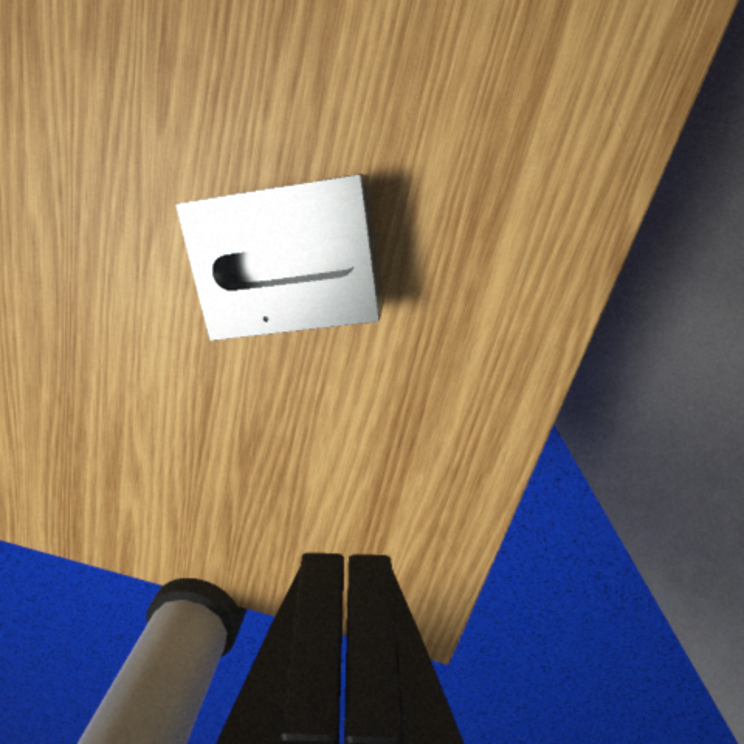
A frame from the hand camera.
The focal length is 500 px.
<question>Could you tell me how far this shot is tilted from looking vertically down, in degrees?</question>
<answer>21</answer>
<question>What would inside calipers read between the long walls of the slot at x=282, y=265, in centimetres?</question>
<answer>2.4</answer>
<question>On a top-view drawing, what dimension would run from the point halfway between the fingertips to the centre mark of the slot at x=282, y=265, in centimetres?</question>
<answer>7.1</answer>
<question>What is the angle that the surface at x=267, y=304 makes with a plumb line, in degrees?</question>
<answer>90</answer>
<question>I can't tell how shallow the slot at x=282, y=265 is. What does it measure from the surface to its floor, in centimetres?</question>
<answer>3.1</answer>
